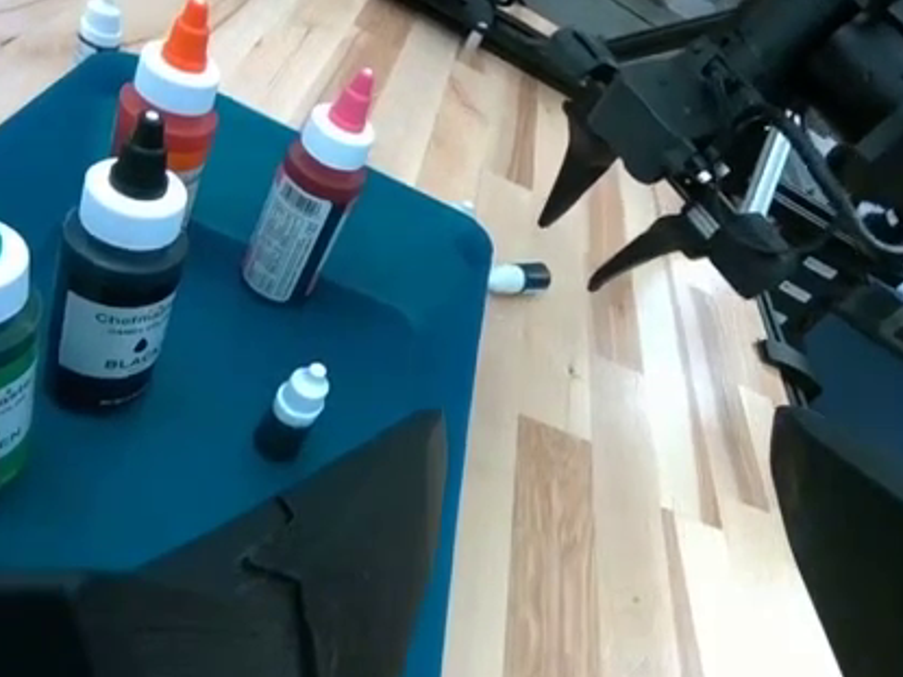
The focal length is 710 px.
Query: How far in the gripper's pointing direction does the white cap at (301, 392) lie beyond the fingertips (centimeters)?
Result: 13.9 cm.
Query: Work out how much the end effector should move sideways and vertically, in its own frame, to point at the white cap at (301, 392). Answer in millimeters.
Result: Left by 103 mm, down by 59 mm.
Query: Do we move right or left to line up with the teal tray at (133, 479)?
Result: Left.
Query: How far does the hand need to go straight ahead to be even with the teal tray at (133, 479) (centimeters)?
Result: 11.8 cm.
